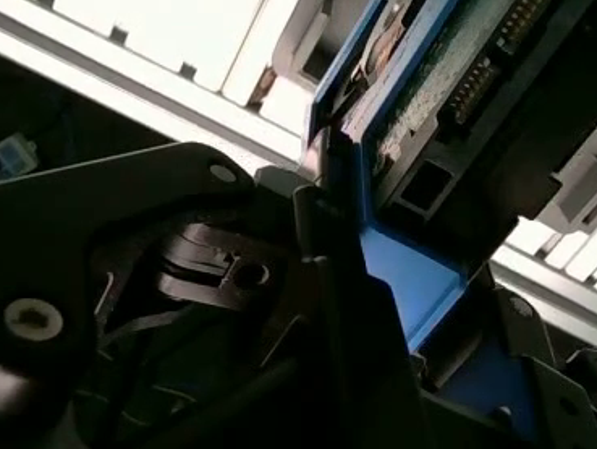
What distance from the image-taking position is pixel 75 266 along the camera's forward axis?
0.08 metres

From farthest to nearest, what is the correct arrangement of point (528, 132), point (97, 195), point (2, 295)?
point (528, 132) > point (97, 195) > point (2, 295)

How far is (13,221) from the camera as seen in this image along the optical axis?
0.270ft

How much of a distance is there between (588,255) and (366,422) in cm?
36.4

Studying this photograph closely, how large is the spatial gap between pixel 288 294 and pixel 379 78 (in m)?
0.08

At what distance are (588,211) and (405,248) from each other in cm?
26.6

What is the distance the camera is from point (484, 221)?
0.407 ft

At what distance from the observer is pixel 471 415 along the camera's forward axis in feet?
0.30

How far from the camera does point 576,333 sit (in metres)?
0.42

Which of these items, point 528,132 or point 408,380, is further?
point 528,132

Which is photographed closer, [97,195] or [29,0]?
[97,195]

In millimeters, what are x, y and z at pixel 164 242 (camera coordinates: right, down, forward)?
(-22, 3, 105)

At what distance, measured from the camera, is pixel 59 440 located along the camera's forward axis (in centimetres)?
7.1

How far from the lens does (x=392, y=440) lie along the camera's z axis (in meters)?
0.07

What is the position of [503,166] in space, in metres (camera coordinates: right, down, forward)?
(0.039, -0.011, 0.119)

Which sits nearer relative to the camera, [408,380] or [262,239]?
[408,380]

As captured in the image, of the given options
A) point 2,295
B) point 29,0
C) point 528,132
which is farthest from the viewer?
point 29,0

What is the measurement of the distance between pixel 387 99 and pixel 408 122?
0.054 ft

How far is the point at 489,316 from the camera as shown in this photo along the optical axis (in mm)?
123

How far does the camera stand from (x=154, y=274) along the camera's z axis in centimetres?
10.6

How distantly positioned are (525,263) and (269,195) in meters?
0.31

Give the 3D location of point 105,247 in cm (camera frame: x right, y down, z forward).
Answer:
(-2.6, 0.3, 8.9)

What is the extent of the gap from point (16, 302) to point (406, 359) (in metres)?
0.05
